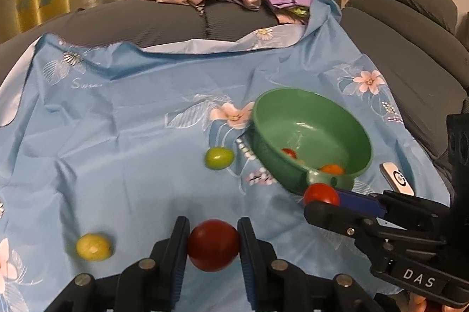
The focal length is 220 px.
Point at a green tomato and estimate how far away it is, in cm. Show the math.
Pixel: (218, 157)
Opposite edges: (204, 158), (234, 158)
Span in the image = 234 − 204 = 30 px
True span ≈ 4.3 cm
Distance = focal length × true span ÷ span in the image = 220 × 4.3 ÷ 30 = 31.5 cm
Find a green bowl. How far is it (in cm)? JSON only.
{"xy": [302, 121], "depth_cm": 39.1}
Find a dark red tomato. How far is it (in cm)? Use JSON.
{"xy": [214, 241], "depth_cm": 10.3}
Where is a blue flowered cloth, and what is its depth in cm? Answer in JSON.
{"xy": [98, 143], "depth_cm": 30.3}
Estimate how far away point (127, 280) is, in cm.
6.7
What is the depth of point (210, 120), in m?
0.362
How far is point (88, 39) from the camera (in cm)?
40.1
